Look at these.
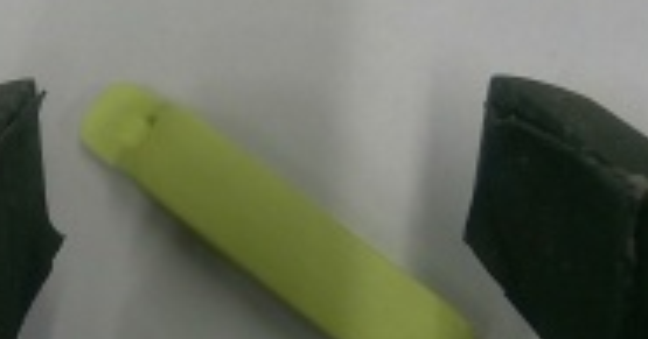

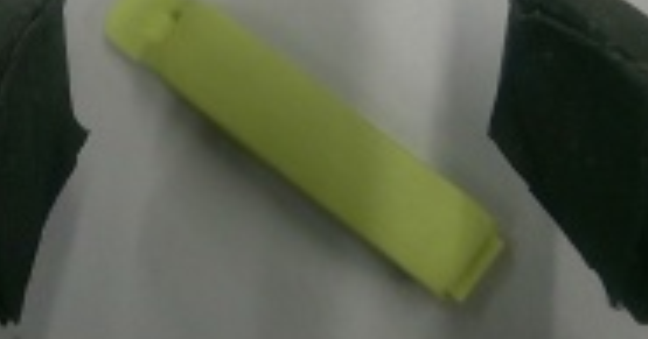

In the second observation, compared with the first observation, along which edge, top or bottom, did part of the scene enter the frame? bottom
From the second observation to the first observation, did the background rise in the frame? no
